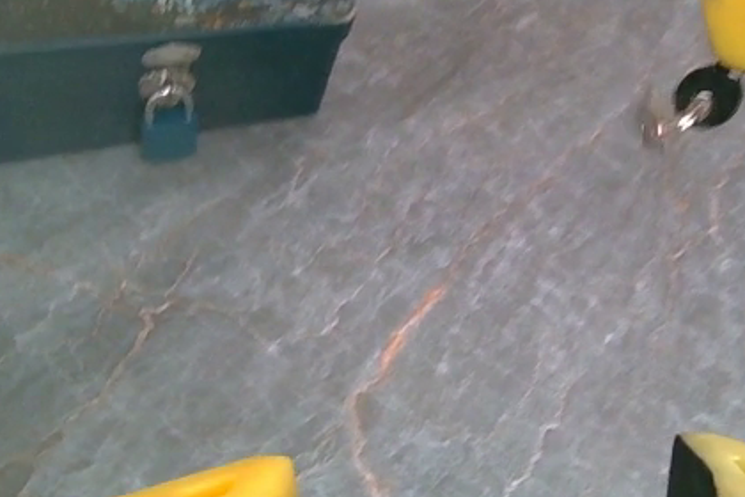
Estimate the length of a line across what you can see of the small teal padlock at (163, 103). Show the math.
Real span: about 2.0 cm
Endpoints: (145, 103), (193, 104)
Span in pixels = sqrt((193 - 145)^2 + (104 - 103)^2) = 48 px
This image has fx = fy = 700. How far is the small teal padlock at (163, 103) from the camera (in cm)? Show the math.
Depth = focal length * real span / span in pixels = 700 * 2.0 / 48 = 29.2 cm
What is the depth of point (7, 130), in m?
0.283
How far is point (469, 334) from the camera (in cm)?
34.6
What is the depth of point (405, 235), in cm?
36.1
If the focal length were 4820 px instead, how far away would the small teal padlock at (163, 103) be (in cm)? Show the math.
Depth = focal length * real span / span in pixels = 4820 * 2.0 / 48 = 200.8 cm
